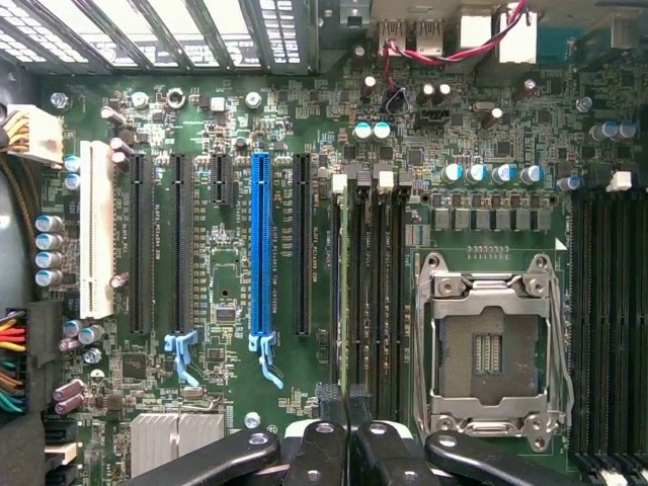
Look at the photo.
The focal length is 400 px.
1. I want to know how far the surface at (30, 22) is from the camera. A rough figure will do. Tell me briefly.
Its depth is about 16 centimeters.
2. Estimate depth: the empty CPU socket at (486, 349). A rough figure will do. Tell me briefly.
Roughly 20 centimeters from the viewpoint.
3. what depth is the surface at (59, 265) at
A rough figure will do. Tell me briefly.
Maybe 20 centimeters.
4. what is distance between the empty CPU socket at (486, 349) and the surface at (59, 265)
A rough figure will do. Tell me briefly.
Best guess: 22 centimeters.
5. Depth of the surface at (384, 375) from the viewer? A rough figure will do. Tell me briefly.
20 centimeters, roughly.
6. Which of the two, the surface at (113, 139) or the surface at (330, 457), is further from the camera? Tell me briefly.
The farther one is the surface at (113, 139).
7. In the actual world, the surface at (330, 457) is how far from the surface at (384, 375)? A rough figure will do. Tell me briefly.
I get 12 centimeters.
